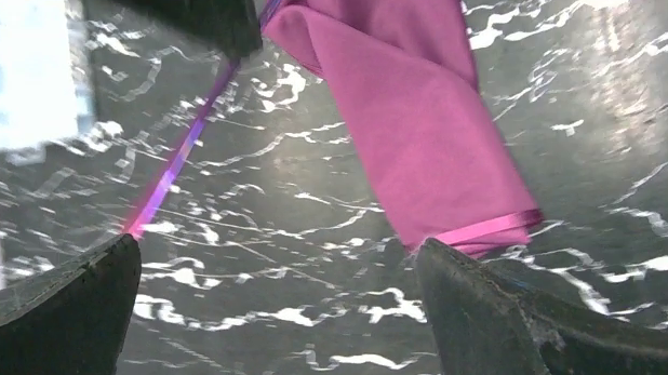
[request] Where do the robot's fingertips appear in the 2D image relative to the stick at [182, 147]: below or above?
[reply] below
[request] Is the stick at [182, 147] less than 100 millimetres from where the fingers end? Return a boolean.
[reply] false
